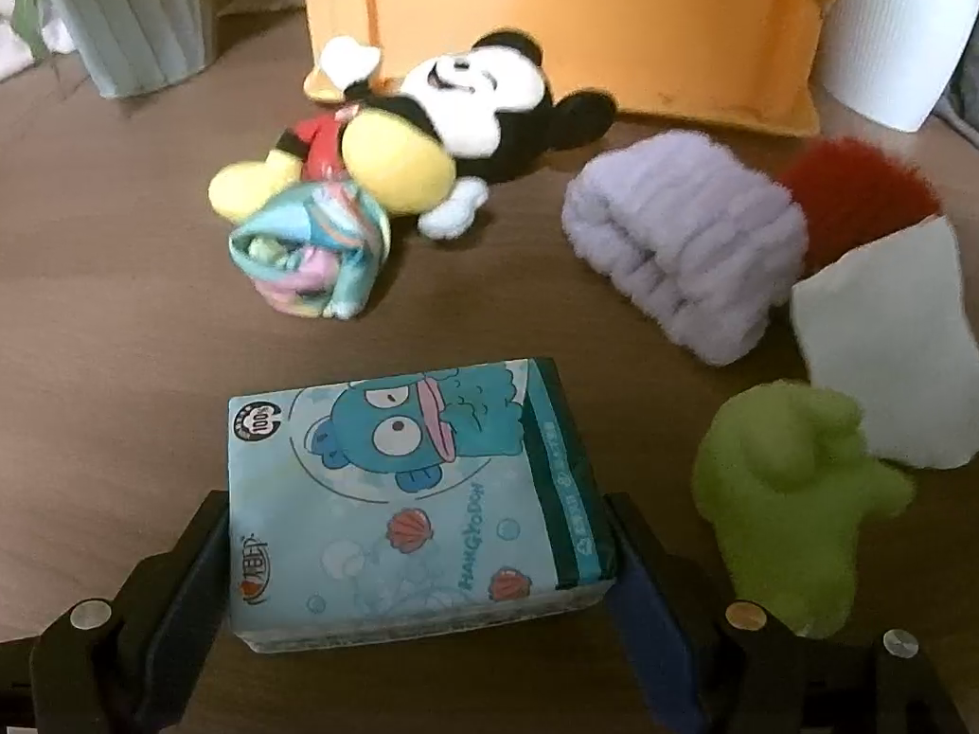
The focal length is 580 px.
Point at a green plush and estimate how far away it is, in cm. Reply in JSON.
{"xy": [784, 473], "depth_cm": 10.0}
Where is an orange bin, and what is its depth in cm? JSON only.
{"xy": [658, 2], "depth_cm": 22.4}
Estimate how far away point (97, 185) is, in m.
0.266
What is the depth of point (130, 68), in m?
0.323
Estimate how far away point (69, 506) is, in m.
0.148
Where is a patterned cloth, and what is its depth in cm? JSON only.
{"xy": [316, 246], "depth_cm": 17.2}
